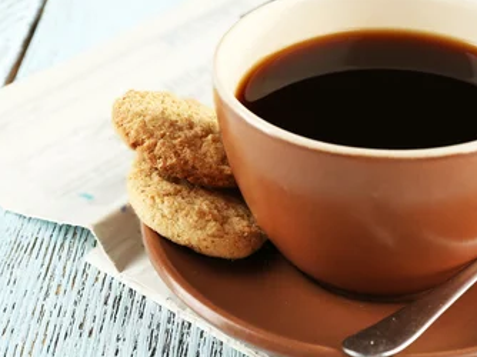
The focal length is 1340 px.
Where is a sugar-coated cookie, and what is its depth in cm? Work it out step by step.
Position in the image: (193, 213)
Opposite edges: (129, 182), (260, 246)
Apparent span = √((260 - 129)² + (246 - 182)²) = 146 px
Actual span ≈ 4.4 cm
Depth = focal length · actual span / apparent span = 1340 · 4.4 / 146 = 40.4 cm
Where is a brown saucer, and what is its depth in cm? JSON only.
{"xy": [460, 336], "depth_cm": 37.8}
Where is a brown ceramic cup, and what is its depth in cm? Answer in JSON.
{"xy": [386, 187], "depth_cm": 36.4}
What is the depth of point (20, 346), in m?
0.415
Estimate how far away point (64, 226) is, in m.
0.466
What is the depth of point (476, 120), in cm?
40.2
